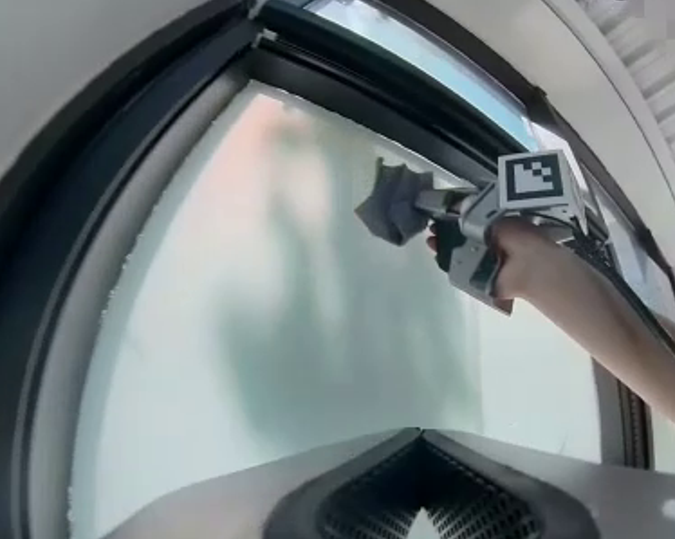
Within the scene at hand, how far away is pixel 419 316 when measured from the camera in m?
0.316

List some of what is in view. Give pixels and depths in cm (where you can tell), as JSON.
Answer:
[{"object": "cloth", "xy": [390, 208], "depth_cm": 32.5}, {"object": "glass", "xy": [268, 341]}]

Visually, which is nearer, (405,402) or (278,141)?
(405,402)

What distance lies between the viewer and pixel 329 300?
0.288 meters

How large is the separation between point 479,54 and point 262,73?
3.425 ft

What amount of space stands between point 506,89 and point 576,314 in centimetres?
127.3

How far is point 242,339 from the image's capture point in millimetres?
246

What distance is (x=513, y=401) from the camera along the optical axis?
1.005 ft

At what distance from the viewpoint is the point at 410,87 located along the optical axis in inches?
13.86

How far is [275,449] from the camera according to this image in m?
0.213

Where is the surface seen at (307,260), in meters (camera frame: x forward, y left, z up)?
(0.299, 0.032, 0.010)

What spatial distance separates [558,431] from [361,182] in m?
0.516

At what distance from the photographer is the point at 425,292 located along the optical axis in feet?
1.095

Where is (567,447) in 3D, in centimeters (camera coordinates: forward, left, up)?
(29.7, -37.7, -31.1)

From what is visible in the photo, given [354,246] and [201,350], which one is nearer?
[201,350]

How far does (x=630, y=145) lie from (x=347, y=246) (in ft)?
5.772

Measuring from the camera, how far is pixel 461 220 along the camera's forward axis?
0.811 feet

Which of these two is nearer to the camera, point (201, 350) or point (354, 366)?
point (201, 350)
